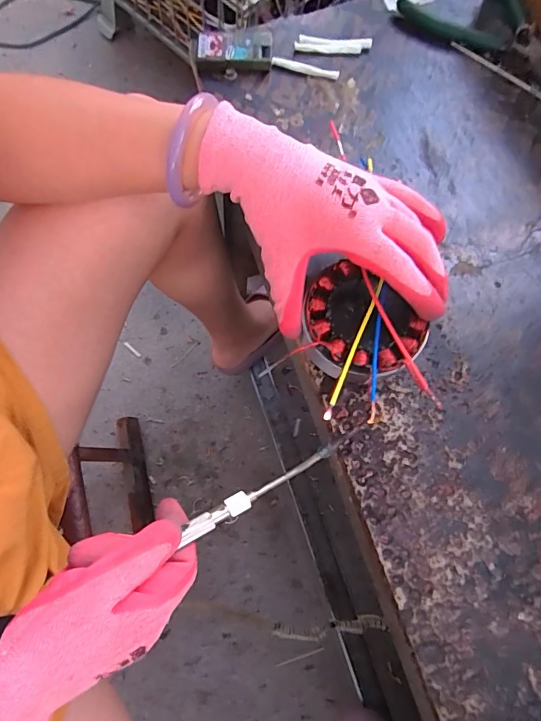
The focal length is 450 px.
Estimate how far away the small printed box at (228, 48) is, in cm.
41.0
